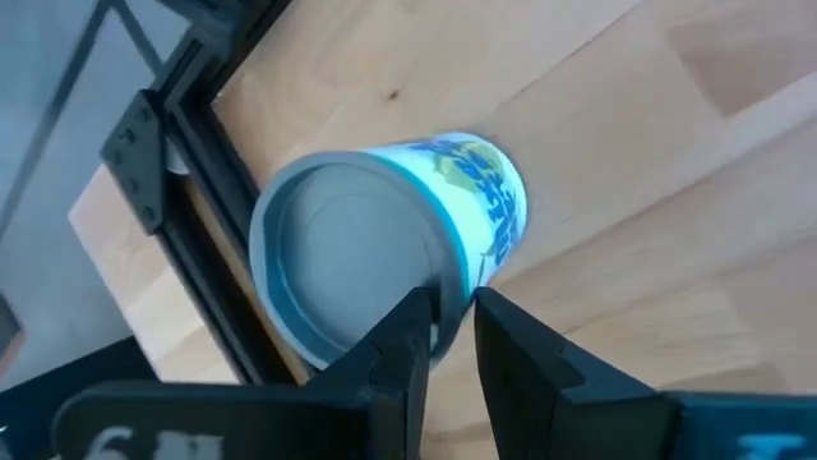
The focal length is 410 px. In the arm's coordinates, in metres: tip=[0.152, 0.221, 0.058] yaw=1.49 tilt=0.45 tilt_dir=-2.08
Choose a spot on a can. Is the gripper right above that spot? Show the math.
Can: at (387, 219)
Spot straight below the gripper: (450, 306)
Error right in the image ≈ -0.018 m
Error up in the image ≈ 0.023 m
Image right, in the arm's axes = (cos(yaw), sin(yaw)) = (cos(1.49), sin(1.49)) = (0.081, 0.997)
Image up, in the arm's axes = (-sin(yaw), cos(yaw)) = (-0.997, 0.081)
Move = error right * image right + error up * image up = -0.018 * (0.081, 0.997) + 0.023 * (-0.997, 0.081) = (-0.024, -0.016) m
Goal = tip + move = (0.152, 0.221) + (-0.024, -0.016) = (0.128, 0.205) m
Distance to move = sqrt((-0.024)^2 + (-0.016)^2) = 0.029 m
Lined up (within 0.02 m)? 0.029 >= 0.02, so no
